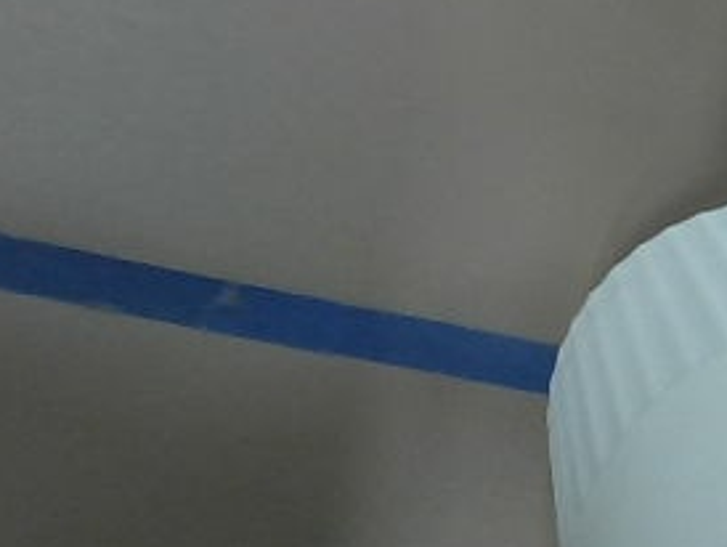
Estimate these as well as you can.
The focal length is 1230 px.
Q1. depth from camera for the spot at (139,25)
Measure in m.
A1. It's about 0.212 m away.

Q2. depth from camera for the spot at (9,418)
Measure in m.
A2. It's about 0.225 m away.

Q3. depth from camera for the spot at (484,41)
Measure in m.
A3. It's about 0.214 m away.

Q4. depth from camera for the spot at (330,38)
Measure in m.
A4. It's about 0.213 m away.

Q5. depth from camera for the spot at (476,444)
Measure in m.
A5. It's about 0.228 m away.

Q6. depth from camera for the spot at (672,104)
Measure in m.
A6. It's about 0.217 m away.

